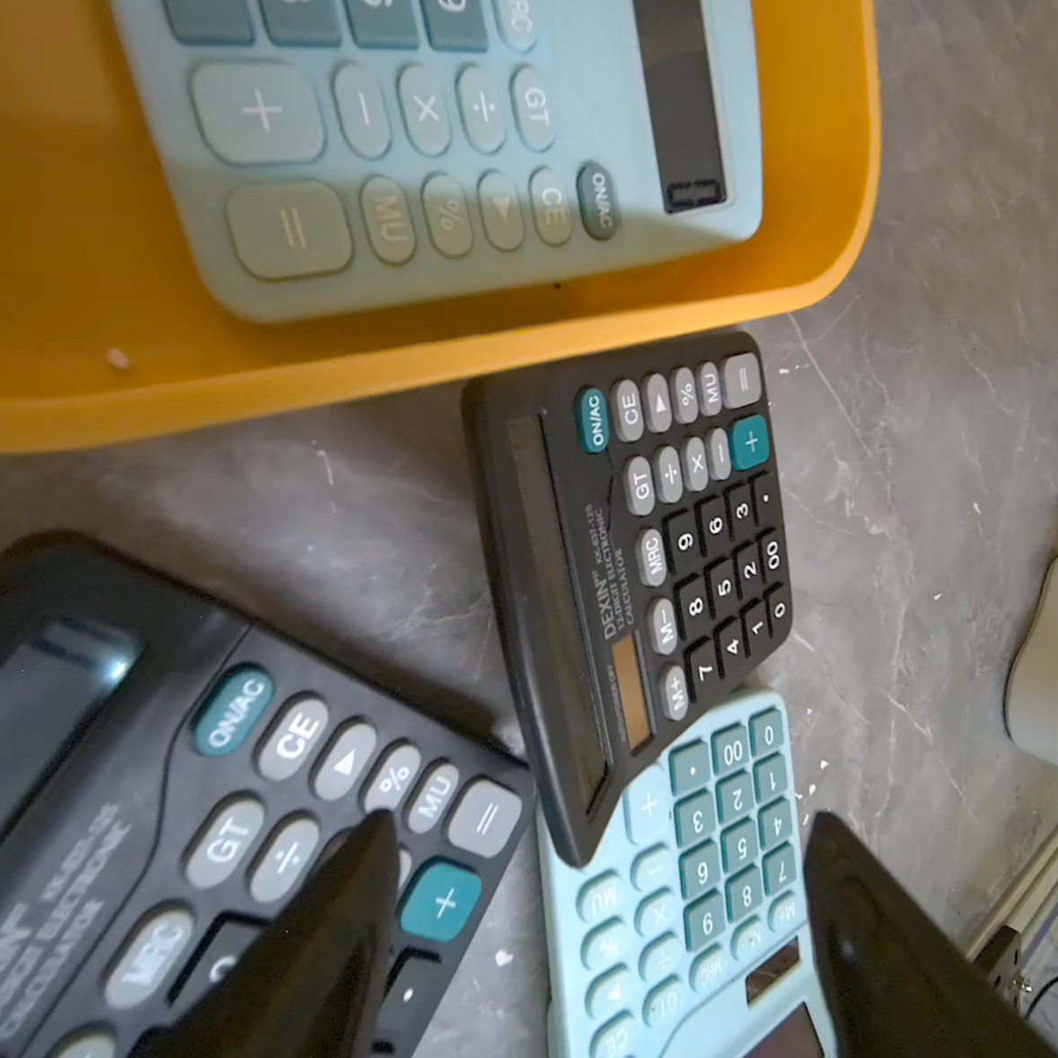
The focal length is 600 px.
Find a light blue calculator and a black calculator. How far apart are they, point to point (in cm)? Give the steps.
Light blue calculator: at (412, 144), depth ≈ 13.9 cm
Black calculator: at (620, 449), depth ≈ 17.9 cm
Gap across the image ≈ 8.0 cm
Depth gap = 17.9 − 13.9 = 4.0 cm
Distance = √(gap across the image² + depth gap²) = √(8.0² + 4.0²) = 8.9 cm
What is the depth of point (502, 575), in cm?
13.9
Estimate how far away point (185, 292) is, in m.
0.129
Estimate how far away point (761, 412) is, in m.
0.234
